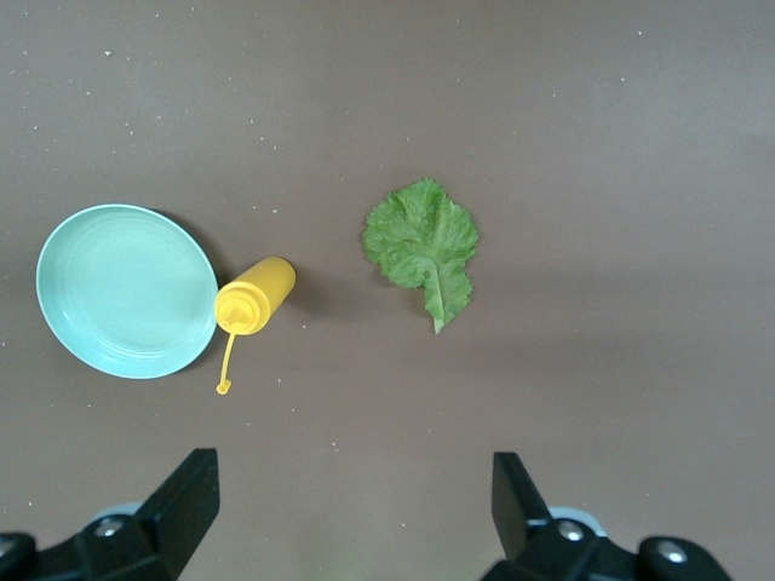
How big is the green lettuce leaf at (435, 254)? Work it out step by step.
Real size ~ 14.4 cm
Edges: (383, 200), (471, 292)
Apparent size = sqrt((471 - 383)**2 + (292 - 200)**2) = 127 px
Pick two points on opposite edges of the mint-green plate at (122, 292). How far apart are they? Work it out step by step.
Real size ~ 19.8 cm
Edges: (126, 205), (126, 378)
Apparent size = 378 - 205 = 173 px
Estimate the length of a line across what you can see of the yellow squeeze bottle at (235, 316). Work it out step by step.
Real size ~ 4.3 cm
Edges: (214, 302), (259, 331)
Apparent size = sqrt((259 - 214)**2 + (331 - 302)**2) = 54 px
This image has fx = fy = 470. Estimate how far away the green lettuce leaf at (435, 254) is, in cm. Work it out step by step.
Distance from the camera = focal length * real size / apparent size = 470 * 14.4 / 127 = 53.3 cm
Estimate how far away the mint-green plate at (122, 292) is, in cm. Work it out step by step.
Distance from the camera = focal length * real size / apparent size = 470 * 19.8 / 173 = 53.8 cm
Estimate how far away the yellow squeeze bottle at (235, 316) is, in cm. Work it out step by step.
Distance from the camera = focal length * real size / apparent size = 470 * 4.3 / 54 = 37.4 cm
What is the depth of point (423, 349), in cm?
55.9
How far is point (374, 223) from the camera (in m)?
0.52
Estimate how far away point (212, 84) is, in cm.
48.1
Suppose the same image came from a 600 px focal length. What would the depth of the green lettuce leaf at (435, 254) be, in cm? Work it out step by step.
Distance from the camera = focal length * real size / apparent size = 600 * 14.4 / 127 = 68.0 cm
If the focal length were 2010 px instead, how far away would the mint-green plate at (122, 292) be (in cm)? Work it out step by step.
Distance from the camera = focal length * real size / apparent size = 2010 * 19.8 / 173 = 230.0 cm
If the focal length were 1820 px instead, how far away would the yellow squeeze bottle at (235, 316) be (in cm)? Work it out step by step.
Distance from the camera = focal length * real size / apparent size = 1820 * 4.3 / 54 = 144.9 cm
